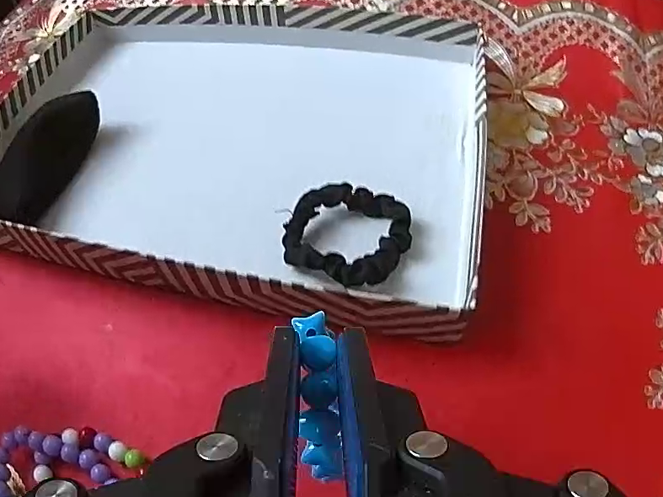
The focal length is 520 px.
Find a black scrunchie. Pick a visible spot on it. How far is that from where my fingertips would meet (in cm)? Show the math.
Where the fingertips would meet: at (309, 355), depth ≈ 12.9 cm
Black scrunchie: at (374, 267), depth ≈ 24.3 cm
Forward = object depth - fingertip depth = 24.3 - 12.9 = 11.4 cm
Right of the fingertips ≈ 3.1 cm
Down from the fingertips ≈ -1.1 cm
Straight-line distance = √(forward² + right² + down²) = √(11.4² + 3.1² + (-1.1)²) = 11.9 cm
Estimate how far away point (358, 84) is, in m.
0.35
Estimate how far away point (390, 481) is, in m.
0.07
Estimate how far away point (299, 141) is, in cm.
32.2
